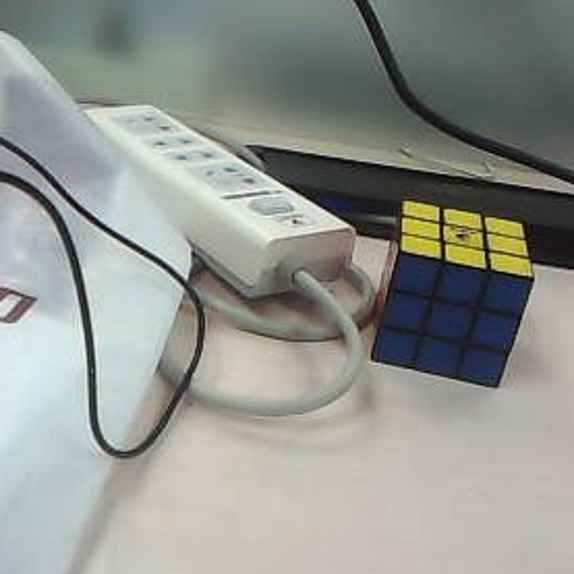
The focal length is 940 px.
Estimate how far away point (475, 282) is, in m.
0.402
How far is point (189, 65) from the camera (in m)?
0.667
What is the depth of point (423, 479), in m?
0.363
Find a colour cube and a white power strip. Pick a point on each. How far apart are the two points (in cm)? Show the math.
Colour cube: pixel (454, 289), depth ≈ 40.5 cm
White power strip: pixel (262, 235), depth ≈ 43.2 cm
Gap across the image ≈ 8.4 cm
Depth gap = 43.2 - 40.5 = 2.7 cm
Distance = sqrt(gap across the image^2 + depth gap^2) = sqrt(8.4^2 + 2.7^2) = 8.8 cm
